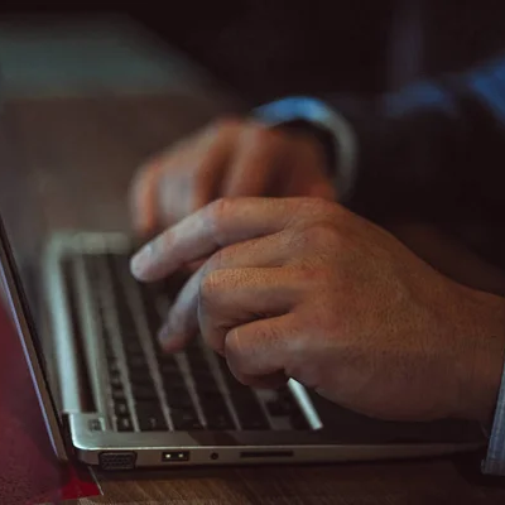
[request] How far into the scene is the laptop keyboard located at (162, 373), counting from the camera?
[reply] 75.8 centimeters.
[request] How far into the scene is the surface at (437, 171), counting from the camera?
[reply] 99.7 centimeters.
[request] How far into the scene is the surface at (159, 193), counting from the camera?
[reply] 92.4 centimeters.
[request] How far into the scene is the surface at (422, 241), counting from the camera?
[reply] 92.7 centimeters.
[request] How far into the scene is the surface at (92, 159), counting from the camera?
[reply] 108.0 centimeters.
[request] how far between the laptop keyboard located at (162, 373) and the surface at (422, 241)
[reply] 23.9 centimeters.
